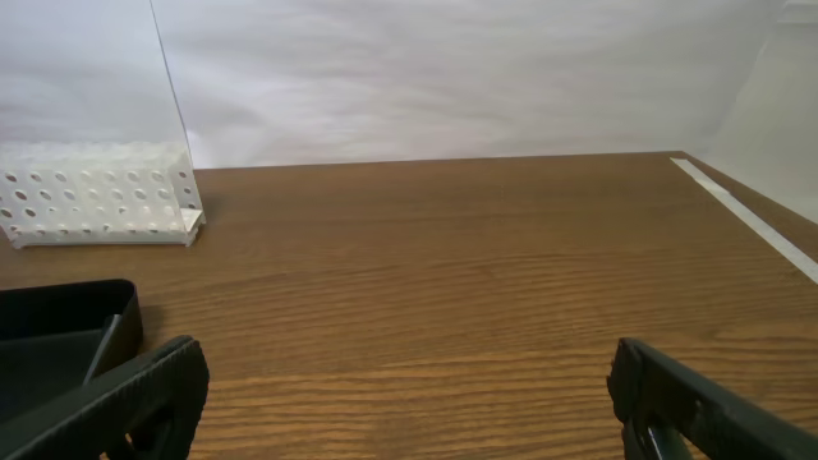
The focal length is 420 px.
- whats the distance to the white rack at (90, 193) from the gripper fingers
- The separation between the fingertips and the white rack at (90, 193) measures 44.4 cm.
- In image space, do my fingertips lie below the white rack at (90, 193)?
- Yes.
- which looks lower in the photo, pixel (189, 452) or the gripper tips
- In the photo, pixel (189, 452) appears lower than the gripper tips.
